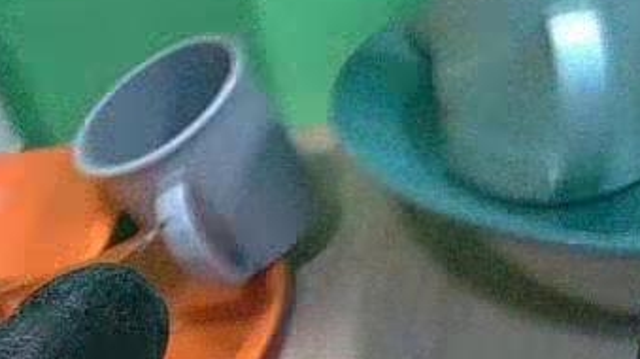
With x increasing toward the image's left edge, which of the small grey mug seen at (185, 140) or the pale grey-green metal mug seen at (550, 27) has the larger x? -> the small grey mug
Suppose each object is pasted where the other one was. Is the pale grey-green metal mug seen at (550, 27) now to the left or right of the small grey mug seen at (185, 140)? -> left
